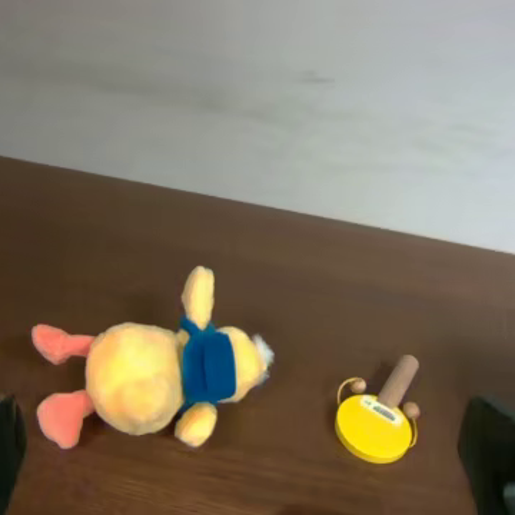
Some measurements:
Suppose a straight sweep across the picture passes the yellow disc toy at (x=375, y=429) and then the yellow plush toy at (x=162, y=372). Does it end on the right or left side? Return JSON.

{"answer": "left"}

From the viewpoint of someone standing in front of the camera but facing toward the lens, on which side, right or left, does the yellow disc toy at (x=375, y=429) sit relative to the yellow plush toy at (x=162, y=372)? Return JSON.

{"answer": "left"}

